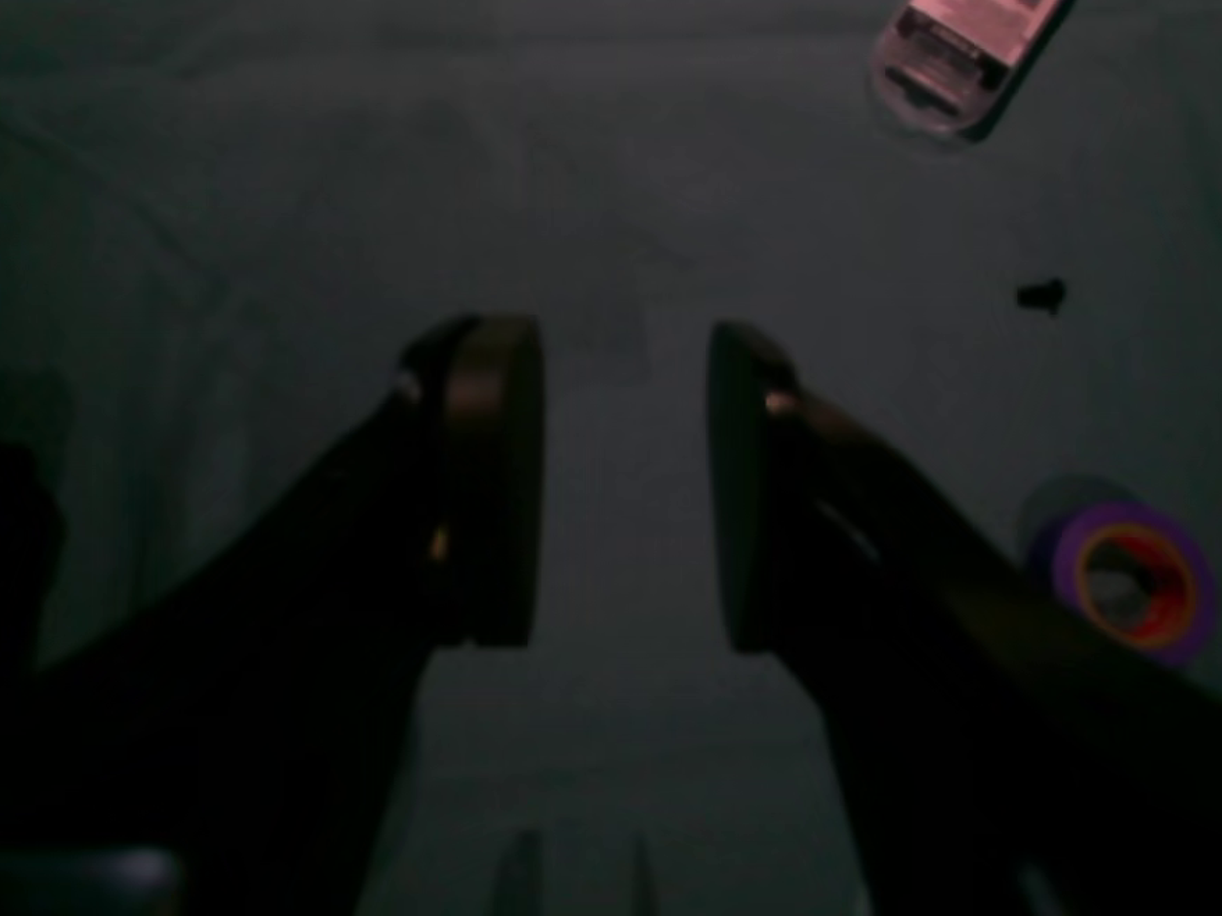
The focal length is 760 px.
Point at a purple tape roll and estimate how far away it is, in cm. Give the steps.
Position in the image: (1121, 535)
Edges: (1058, 522), (1214, 626)
Span in the image = sqrt((1214 - 1058)^2 + (626 - 522)^2) = 187 px
True span ≈ 5.5 cm
Depth = focal length * true span / span in the image = 760 * 5.5 / 187 = 22.4 cm
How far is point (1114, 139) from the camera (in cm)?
29.4
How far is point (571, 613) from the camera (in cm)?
22.9
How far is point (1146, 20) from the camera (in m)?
0.31
